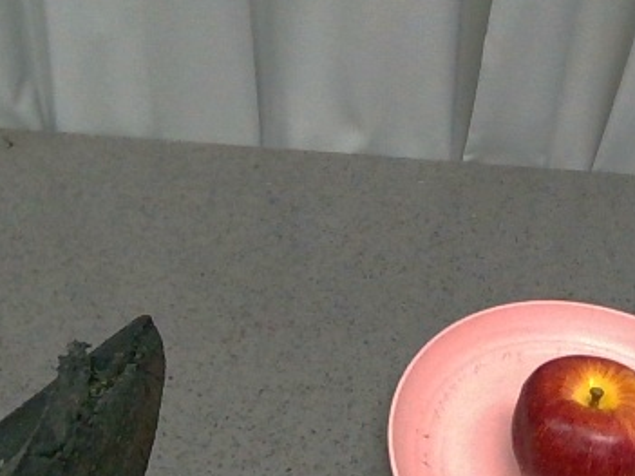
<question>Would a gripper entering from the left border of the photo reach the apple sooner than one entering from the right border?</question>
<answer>no</answer>
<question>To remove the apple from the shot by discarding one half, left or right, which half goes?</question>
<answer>right</answer>
